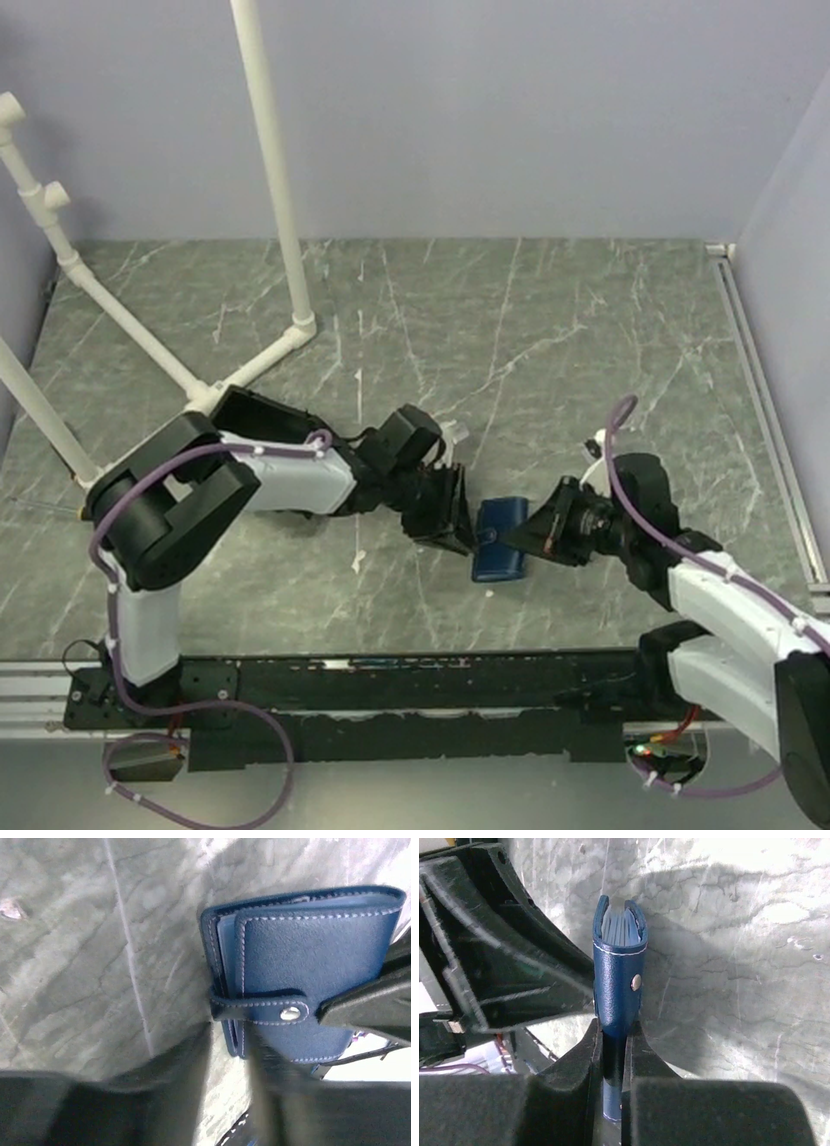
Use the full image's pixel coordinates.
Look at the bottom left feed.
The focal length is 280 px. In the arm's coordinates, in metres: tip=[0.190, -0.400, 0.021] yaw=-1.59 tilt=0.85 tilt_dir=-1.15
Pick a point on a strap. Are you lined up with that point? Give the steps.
Strap: at (290, 1012)
Going straight down, the gripper lands at: (225, 1026)
Error right in the image ≈ 0.014 m
Error up in the image ≈ 0.017 m
Image right, in the arm's axes = (cos(yaw), sin(yaw)) = (cos(-1.59), sin(-1.59)) = (-0.019, -1.000)
Image up, in the arm's axes = (-sin(yaw), cos(yaw)) = (1.000, -0.019)
Move = error right · image right + error up · image up = 0.014 · (-0.019, -1.000) + 0.017 · (1.000, -0.019) = (0.017, -0.014) m
Goal = tip + move = (0.190, -0.400) + (0.017, -0.014) = (0.207, -0.414) m
Distance to move = √(0.017² + (-0.014)²) = 0.022 m
Lined up (within 0.02 m)? 0.022 ≥ 0.02, so no
